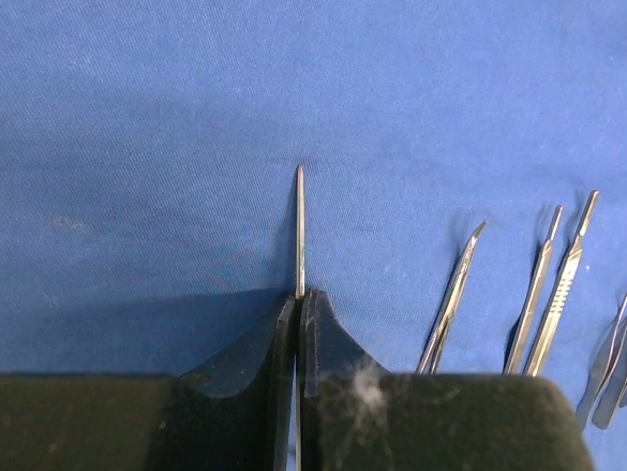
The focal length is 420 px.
camera to point (424, 328) distance pls
A. 9.7 inches B. 6.9 inches C. 13.6 inches
B
Let me know the depth of point (576, 63).
A. 7.6 inches B. 11.9 inches C. 4.8 inches D. 3.1 inches
A
From where this photo was taken, how far away is the thin steel instrument located at (300, 221)?
A. 5.5 inches B. 2.6 inches
A
Does point (453, 117) appear deeper in the image than point (108, 245)?
A. No B. Yes
B
